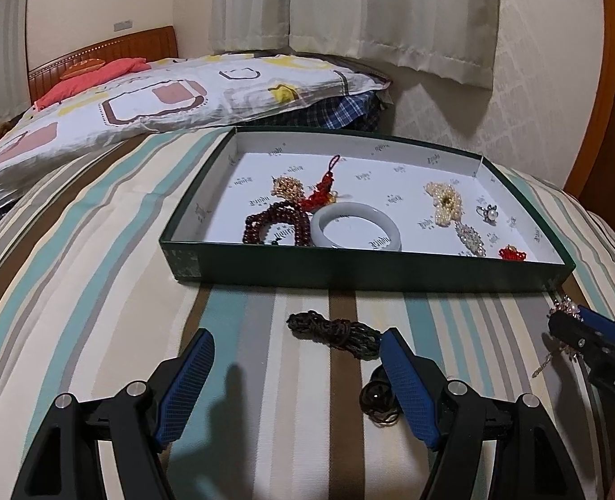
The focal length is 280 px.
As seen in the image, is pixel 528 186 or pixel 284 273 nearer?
pixel 284 273

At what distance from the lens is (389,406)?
0.109 metres

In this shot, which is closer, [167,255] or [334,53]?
[167,255]

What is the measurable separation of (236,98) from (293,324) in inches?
24.79

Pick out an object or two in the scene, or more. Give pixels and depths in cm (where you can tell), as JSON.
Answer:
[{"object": "wooden headboard", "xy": [106, 54]}, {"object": "patterned quilt", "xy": [141, 103], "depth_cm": 48.5}, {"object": "dark braided cord", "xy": [336, 334]}, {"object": "white bangle", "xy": [359, 231]}, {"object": "red knotted tassel", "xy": [321, 191], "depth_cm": 22.9}]

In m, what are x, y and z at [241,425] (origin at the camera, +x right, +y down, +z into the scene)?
(-0.030, 0.080, 0.105)

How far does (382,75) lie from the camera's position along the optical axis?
843 mm

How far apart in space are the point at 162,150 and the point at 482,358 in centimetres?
41.5

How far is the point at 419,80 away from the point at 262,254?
0.959 metres

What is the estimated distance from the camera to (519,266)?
152 mm

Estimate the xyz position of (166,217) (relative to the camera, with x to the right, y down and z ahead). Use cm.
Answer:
(-11.9, -2.8, 21.2)

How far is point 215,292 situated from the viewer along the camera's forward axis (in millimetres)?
161

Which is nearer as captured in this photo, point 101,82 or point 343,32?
point 343,32

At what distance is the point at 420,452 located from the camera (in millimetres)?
97

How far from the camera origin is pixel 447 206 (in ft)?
0.783

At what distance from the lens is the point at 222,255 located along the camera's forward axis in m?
0.148

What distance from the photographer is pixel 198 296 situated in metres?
0.158

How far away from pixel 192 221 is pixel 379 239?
0.142 meters
